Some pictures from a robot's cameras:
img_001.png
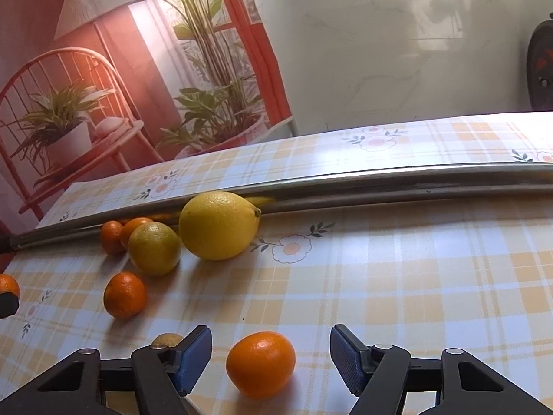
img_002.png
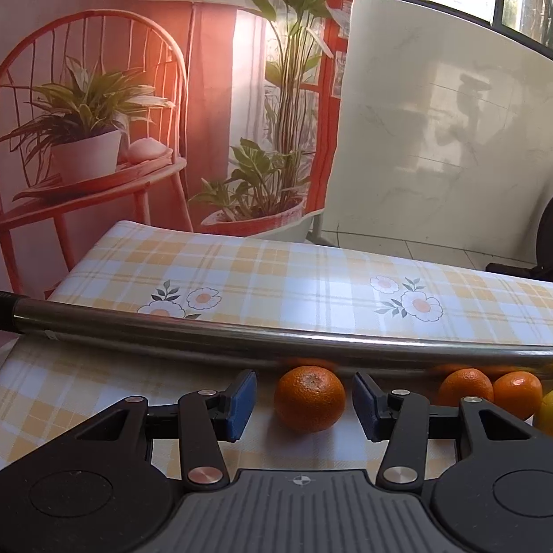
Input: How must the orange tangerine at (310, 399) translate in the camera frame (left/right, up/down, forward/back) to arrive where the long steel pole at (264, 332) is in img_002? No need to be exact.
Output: left by 3 cm / up by 3 cm / forward by 3 cm
